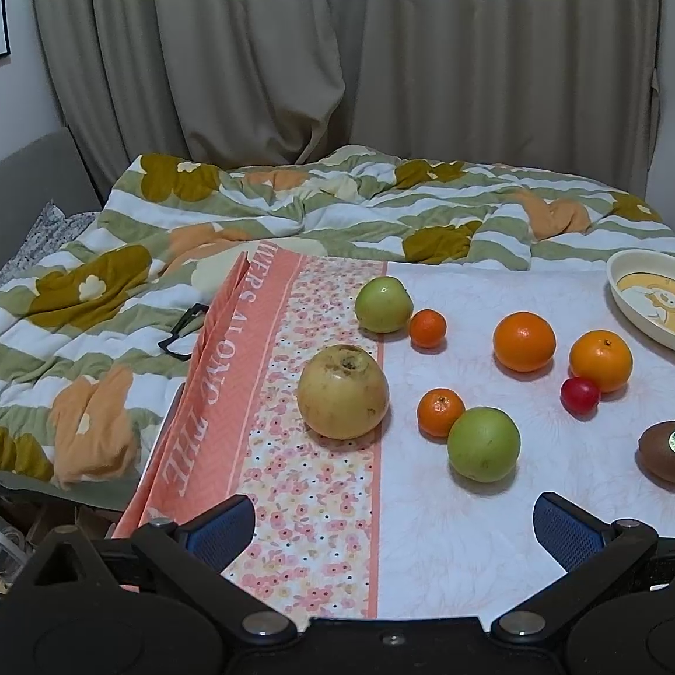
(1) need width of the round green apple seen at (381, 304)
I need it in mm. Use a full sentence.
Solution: The round green apple seen at (381, 304) is roughly 55 mm across.
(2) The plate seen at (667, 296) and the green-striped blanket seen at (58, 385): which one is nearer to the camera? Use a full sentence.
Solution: The plate seen at (667, 296) and the green-striped blanket seen at (58, 385) differ in depth, and the closer of them is the plate.
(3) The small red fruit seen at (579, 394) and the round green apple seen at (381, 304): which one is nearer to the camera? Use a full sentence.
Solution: The small red fruit seen at (579, 394) and the round green apple seen at (381, 304) differ in depth, and the closer of them is the small red fruit.
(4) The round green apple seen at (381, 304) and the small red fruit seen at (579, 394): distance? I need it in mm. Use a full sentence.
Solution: A straight line from the round green apple seen at (381, 304) to the small red fruit seen at (579, 394) would be 195 mm long.
